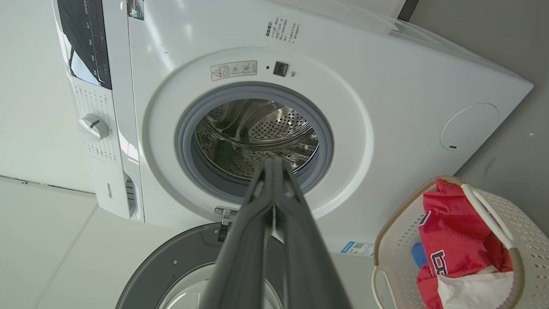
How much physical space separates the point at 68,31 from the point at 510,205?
2.627 ft

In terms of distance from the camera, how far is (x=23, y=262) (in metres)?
1.153

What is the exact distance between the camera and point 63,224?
1.342 metres

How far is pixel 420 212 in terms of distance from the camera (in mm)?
545

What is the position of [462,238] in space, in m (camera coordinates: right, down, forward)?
(0.318, 0.143, 0.416)

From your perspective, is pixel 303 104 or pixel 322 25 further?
pixel 303 104

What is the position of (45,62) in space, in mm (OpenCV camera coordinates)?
(-992, -397, 1011)

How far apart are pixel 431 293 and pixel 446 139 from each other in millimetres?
304

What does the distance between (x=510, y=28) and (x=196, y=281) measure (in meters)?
0.889

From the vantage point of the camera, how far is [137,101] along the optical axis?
0.446 m

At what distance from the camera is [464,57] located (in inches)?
16.05

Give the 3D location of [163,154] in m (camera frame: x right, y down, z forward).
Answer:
(-0.248, -0.001, 0.543)

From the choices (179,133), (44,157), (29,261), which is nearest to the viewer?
(179,133)

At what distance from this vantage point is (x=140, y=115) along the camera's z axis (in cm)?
46.4

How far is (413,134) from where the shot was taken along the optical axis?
0.496 meters

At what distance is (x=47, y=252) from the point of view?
1210mm

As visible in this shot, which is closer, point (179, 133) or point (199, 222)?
point (179, 133)

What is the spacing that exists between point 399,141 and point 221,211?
1.534 ft

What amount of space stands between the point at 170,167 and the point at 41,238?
128.9 cm

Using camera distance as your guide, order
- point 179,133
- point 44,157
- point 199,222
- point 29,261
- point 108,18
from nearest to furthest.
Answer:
point 108,18
point 179,133
point 199,222
point 29,261
point 44,157

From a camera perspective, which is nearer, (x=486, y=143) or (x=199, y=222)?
(x=486, y=143)

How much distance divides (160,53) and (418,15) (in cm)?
89.2

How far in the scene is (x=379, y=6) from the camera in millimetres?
884
